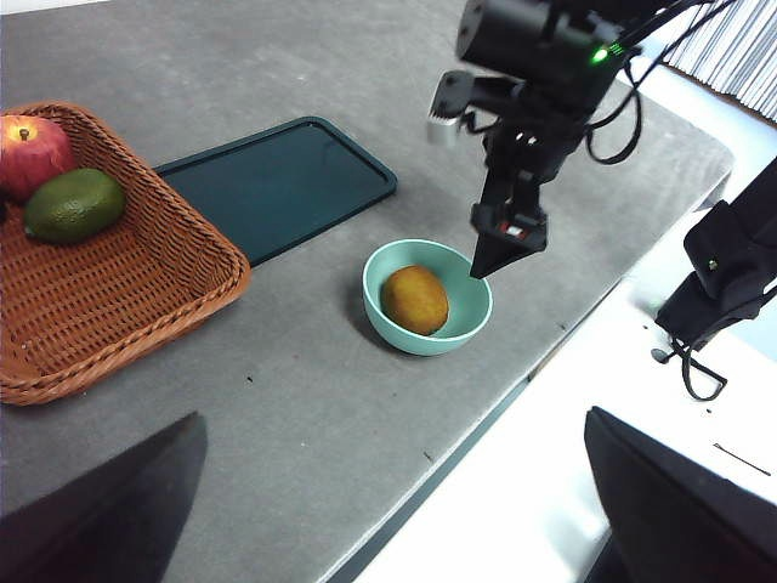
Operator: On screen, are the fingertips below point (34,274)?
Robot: Yes.
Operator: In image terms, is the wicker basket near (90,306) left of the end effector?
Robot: Yes
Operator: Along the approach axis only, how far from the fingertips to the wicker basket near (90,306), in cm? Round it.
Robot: Roughly 32 cm.
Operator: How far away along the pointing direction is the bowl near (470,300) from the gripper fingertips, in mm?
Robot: Approx. 382 mm.
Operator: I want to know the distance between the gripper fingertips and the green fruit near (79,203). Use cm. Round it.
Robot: It measures 44 cm.
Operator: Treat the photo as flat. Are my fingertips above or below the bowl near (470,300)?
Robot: The fingertips appear below the bowl near (470,300) in the photo.
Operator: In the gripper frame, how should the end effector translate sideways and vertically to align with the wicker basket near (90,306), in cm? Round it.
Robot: The gripper should go 25 cm to the left and 10 cm down.
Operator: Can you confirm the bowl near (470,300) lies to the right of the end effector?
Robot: Yes
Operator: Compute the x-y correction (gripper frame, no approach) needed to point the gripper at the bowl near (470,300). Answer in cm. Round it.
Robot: The sideways and vertical offset from the gripper's axis to the bowl near (470,300) is 7 cm to the right and 12 cm down.
